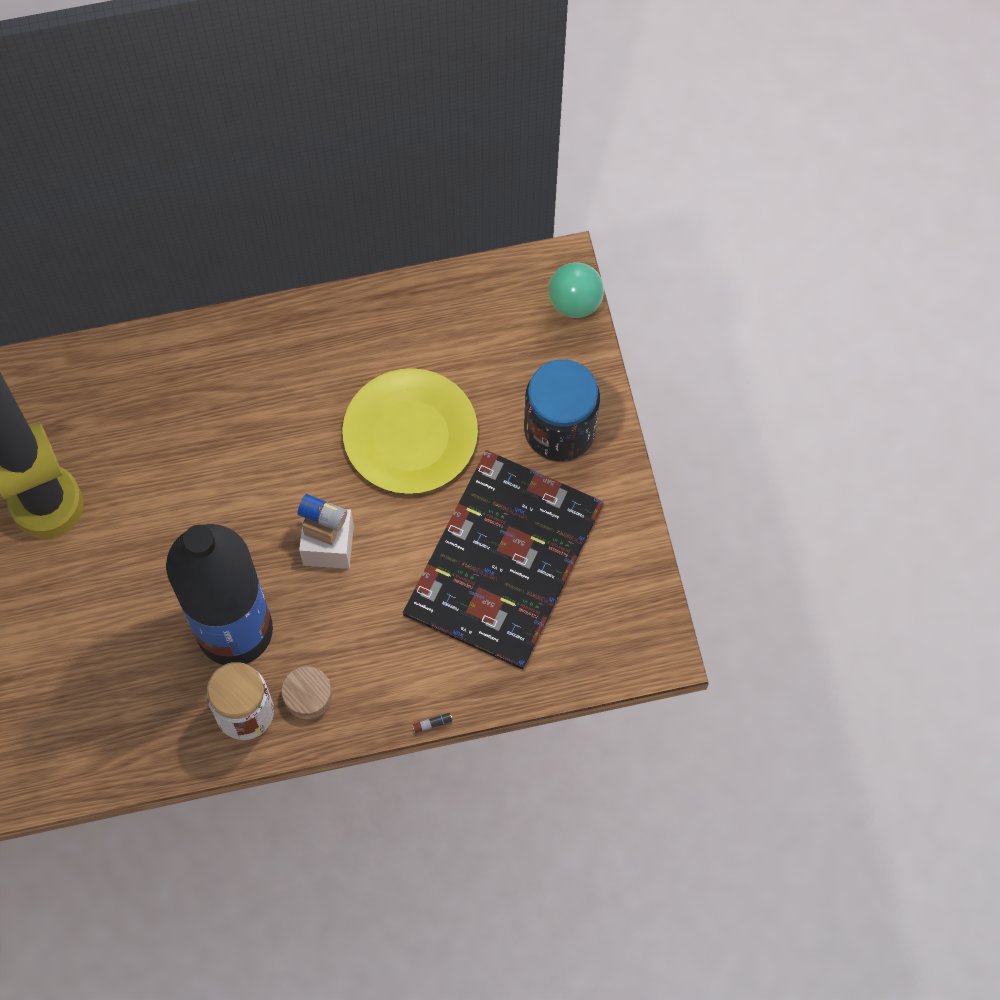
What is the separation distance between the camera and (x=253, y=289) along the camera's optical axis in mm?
2901

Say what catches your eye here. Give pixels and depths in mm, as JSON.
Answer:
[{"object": "battery", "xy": [432, 722], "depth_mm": 2309}]

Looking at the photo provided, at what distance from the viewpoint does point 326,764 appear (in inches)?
90.66

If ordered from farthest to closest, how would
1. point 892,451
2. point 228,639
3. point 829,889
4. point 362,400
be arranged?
point 892,451 > point 829,889 > point 362,400 > point 228,639

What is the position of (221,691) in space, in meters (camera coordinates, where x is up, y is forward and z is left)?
(-0.207, 2.226, 0.301)

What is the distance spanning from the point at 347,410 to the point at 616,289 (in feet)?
3.582

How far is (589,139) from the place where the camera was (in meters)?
3.527

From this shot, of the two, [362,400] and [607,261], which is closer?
[362,400]

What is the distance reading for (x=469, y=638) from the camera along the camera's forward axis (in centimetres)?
234.4

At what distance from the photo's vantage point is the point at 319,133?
2.555m

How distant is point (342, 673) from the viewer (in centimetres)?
233.9

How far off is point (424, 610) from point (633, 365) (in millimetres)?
1123

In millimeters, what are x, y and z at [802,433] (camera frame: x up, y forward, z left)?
(108, 3338, -490)

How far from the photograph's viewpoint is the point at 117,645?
2349 mm

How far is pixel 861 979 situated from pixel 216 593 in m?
1.376

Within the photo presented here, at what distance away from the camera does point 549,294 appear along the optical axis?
2.466m

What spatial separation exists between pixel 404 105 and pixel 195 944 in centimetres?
129.5

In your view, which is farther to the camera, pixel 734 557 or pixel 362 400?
pixel 734 557
